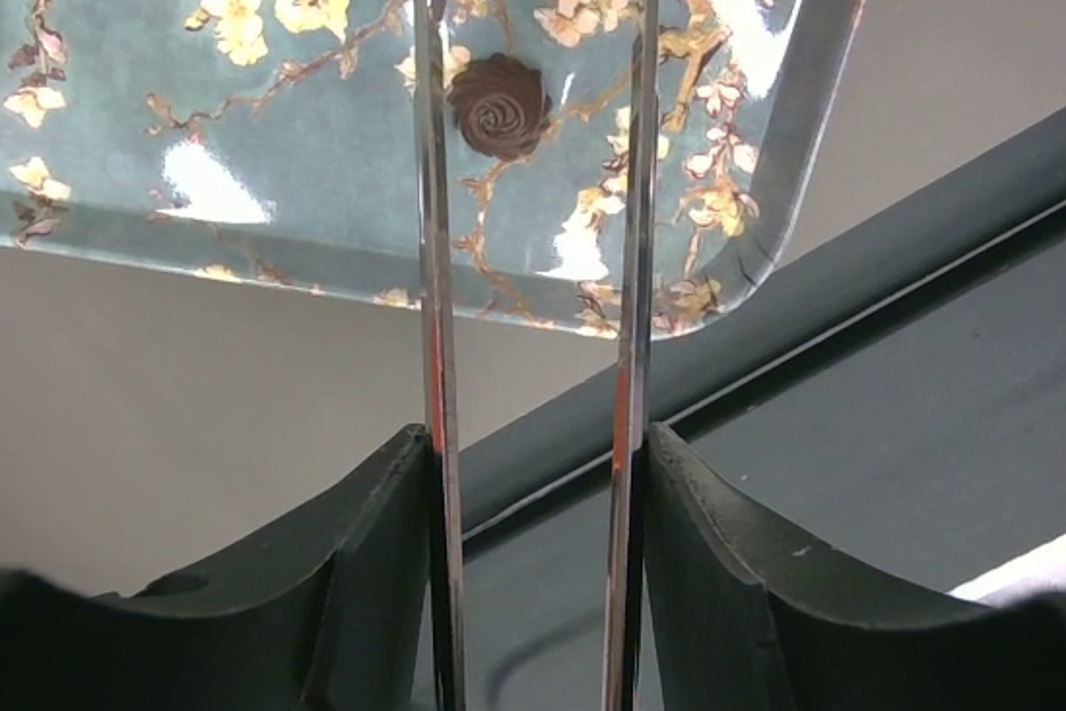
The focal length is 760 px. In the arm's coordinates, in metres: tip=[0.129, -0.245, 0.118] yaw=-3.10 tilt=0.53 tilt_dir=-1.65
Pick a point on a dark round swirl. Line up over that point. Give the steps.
Dark round swirl: pixel (501, 105)
Where the gripper would land: (517, 307)
Offset right in the image ~ -0.003 m
Offset up in the image ~ 0.060 m
Image right, in the arm's axes = (cos(yaw), sin(yaw)) = (cos(-3.10), sin(-3.10)) = (-0.999, -0.042)
Image up, in the arm's axes = (-sin(yaw), cos(yaw)) = (0.042, -0.999)
Move = offset right * image right + offset up * image up = -0.003 * (-0.999, -0.042) + 0.060 * (0.042, -0.999) = (0.006, -0.060) m
Goal = tip + move = (0.129, -0.245) + (0.006, -0.060) = (0.135, -0.305) m
Length of the move = sqrt(0.006**2 + (-0.060)**2) = 0.060 m
Lined up before moving (within 0.02 m)? 0.060 >= 0.02, so no
